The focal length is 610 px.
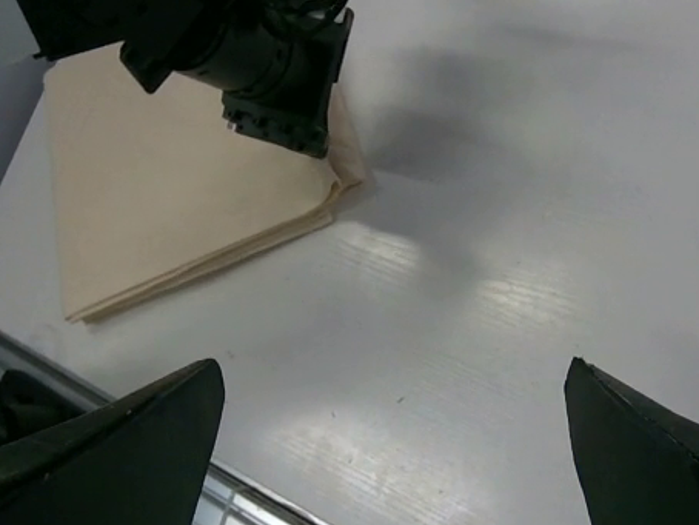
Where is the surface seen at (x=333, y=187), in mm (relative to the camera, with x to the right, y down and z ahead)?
(-13, -64, 531)

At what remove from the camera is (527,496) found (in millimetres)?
396

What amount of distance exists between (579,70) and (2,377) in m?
0.616

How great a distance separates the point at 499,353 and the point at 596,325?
7.2 centimetres

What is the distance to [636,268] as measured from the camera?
1.328 feet

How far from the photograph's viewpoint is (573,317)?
0.415m

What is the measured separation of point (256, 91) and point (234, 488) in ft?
1.038

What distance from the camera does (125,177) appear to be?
65.3cm

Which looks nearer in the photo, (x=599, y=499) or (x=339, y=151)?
(x=599, y=499)

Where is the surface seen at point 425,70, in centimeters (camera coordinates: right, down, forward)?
(6.6, -16.5, 52.7)

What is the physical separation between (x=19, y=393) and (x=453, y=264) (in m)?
0.450

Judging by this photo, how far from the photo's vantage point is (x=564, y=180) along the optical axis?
1.461ft

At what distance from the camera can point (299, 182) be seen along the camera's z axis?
0.552 metres

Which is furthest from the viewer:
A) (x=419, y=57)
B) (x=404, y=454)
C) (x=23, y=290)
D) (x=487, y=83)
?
(x=23, y=290)

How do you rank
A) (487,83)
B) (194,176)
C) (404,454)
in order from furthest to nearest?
1. (194,176)
2. (487,83)
3. (404,454)

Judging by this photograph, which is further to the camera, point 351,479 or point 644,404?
point 351,479

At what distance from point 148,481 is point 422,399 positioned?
1.159 ft

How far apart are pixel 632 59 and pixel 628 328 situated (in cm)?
20.7

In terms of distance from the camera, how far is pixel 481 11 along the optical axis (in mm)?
519

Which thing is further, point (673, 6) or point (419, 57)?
point (419, 57)

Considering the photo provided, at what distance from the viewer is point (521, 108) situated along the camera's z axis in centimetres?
47.7

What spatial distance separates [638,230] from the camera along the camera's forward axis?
0.412m

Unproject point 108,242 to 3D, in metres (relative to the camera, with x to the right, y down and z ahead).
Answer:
(-0.241, -0.019, 0.640)
